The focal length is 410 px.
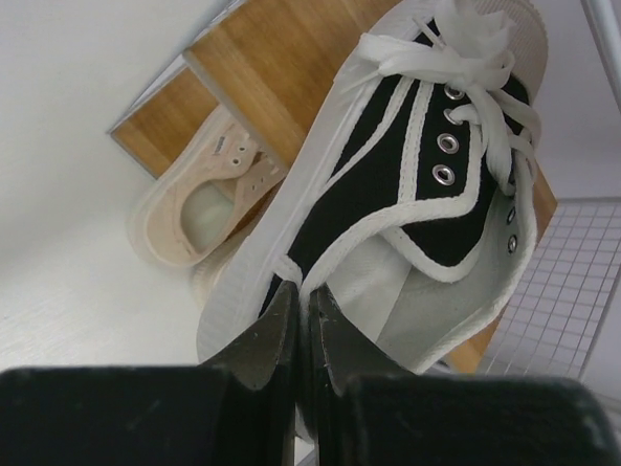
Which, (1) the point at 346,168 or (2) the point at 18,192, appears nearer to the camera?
(1) the point at 346,168

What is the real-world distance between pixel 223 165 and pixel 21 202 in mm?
179

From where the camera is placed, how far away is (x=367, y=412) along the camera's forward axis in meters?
0.032

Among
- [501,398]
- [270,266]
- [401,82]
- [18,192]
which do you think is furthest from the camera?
[18,192]

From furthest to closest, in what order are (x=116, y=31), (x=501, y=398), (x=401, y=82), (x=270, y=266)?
1. (x=116, y=31)
2. (x=401, y=82)
3. (x=270, y=266)
4. (x=501, y=398)

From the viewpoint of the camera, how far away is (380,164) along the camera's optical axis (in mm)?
155

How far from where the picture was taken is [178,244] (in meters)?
0.341

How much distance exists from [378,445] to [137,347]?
43.8 cm

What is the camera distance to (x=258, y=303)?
0.144 meters

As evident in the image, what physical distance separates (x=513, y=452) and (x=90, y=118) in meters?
0.435

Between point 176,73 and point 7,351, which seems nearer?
point 7,351

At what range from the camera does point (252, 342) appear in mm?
88

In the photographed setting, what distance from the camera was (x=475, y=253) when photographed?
0.561ft

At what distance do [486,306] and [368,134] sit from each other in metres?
0.082

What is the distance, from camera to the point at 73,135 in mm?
377

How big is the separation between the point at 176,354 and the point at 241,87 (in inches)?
12.91

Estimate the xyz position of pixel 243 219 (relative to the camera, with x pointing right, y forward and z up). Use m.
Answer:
(-0.064, 0.394, 0.013)

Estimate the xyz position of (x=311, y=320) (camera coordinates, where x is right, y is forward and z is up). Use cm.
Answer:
(0.0, 10.5, -2.3)

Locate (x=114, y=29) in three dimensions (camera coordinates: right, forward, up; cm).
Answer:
(-18.7, 39.1, 19.4)

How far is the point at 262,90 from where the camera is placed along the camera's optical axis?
8.23 inches

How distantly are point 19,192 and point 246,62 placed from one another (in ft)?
0.898

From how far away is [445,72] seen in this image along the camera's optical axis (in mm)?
162

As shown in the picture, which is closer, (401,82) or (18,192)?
(401,82)
